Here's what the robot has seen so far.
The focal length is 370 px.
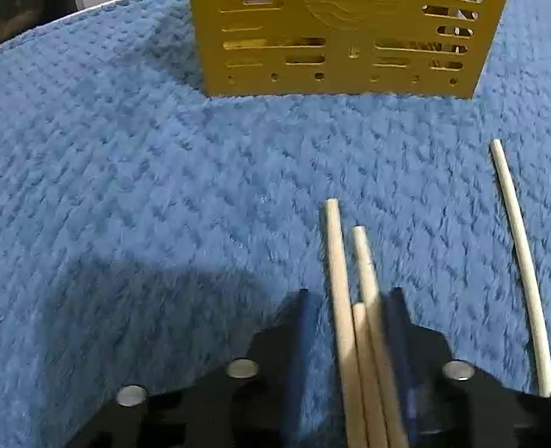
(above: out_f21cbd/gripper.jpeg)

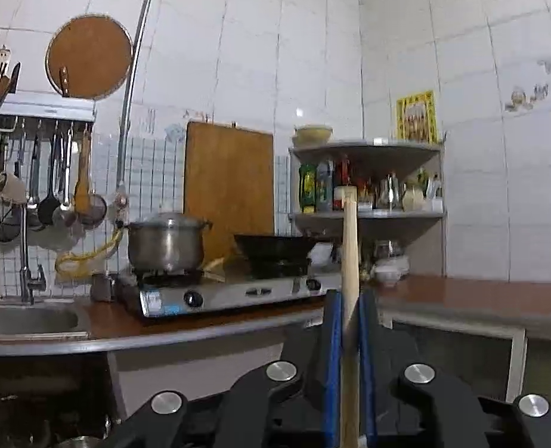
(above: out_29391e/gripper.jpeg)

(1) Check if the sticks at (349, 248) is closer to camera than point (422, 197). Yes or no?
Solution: Yes
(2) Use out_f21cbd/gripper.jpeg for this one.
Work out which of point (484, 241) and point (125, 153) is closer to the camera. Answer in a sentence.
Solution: Looking at point (484, 241) and point (125, 153), the camera sits closer to point (484, 241).
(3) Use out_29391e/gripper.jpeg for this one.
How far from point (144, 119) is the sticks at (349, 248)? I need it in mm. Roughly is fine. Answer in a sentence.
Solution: Measured point to point, the sticks at (349, 248) and point (144, 119) are 1418 millimetres apart.
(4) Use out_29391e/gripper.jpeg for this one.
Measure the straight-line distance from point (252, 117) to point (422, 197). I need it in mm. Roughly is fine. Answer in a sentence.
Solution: From point (252, 117) to point (422, 197) it is 867 millimetres.
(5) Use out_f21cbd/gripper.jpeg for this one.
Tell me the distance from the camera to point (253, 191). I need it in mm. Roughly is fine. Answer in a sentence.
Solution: The range from the camera to point (253, 191) is 154 millimetres.
